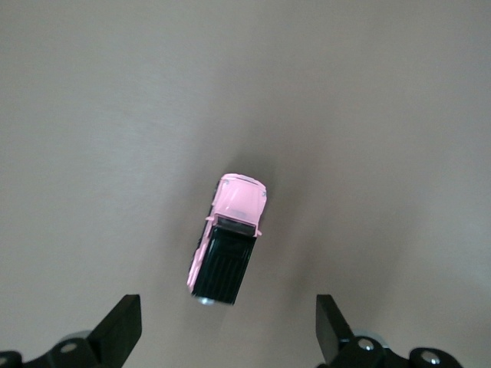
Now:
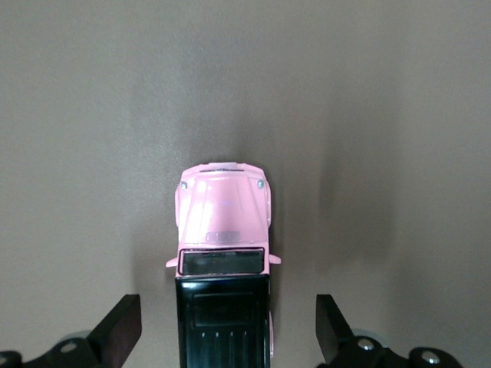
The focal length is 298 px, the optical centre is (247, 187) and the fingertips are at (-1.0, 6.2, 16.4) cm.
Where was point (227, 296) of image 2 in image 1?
[234, 241]
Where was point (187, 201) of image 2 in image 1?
[225, 190]
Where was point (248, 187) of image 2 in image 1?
[257, 193]
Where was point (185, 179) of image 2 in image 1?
[226, 178]
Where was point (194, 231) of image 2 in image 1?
[224, 206]
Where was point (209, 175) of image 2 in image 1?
[239, 180]
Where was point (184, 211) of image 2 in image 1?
[222, 194]
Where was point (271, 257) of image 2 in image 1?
[258, 231]
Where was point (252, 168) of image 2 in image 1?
[261, 184]
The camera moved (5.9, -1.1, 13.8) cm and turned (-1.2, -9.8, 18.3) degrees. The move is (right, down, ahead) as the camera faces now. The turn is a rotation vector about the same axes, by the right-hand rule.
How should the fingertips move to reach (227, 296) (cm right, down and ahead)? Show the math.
Match in image 1: (234, 241)
Lens distortion: small
Without the rotation = (234, 241) rotated by (1.2, 9.8, -18.3) degrees = (301, 228)
Parallax in x = 301 − 227 = 74 px
Pixels from centre = 301 − 247 = 54 px
Depth = (focal length × move right − pixels from centre × move ahead) ÷ parallax = (298 × 5.9 − 54 × 13.8) ÷ 74 = (1758.2 − 745.2) ÷ 74 = 1013 ÷ 74 = 13.7 cm
Right of the camera = (x − centre x) × depth ÷ focal length = (227 − 247) × 13.7 ÷ 298 = -0.9 cm
Down from the camera = (y − centre y) × depth ÷ focal length = (296 − 187) × 13.7 ÷ 298 = 5.0 cm
Offset = (right, down, depth) − fingertips = (-0.9, 5.0, 13.7) − (-1.0, 6.2, 16.4) = (0.1, -1.2, -2.7) cm
Would the fingertips close on that exact spot? maybe
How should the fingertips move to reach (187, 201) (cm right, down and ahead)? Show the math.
Match in image 1: (225, 190)
Lens distortion: small
Without the rotation = (225, 190) rotated by (1.2, 9.8, -18.3) degrees = (276, 183)
Parallax in x = 276 − 187 = 89 px
Pixels from centre = 276 − 247 = 29 px
Depth = (focal length × move right − pixels from centre × move ahead) ÷ parallax = (298 × 5.9 − 29 × 13.8) ÷ 89 = (1758.2 − 400.2) ÷ 89 = 1358 ÷ 89 = 15.3 cm
Right of the camera = (x − centre x) × depth ÷ focal length = (187 − 247) × 15.3 ÷ 298 = -3.1 cm
Down from the camera = (y − centre y) × depth ÷ focal length = (201 − 187) × 15.3 ÷ 298 = 0.7 cm
Offset = (right, down, depth) − fingertips = (-3.1, 0.7, 15.3) − (-1.0, 6.2, 16.4) = (-2.1, -5.5, -1.1) cm
Would the fingertips close on that exact spot? no
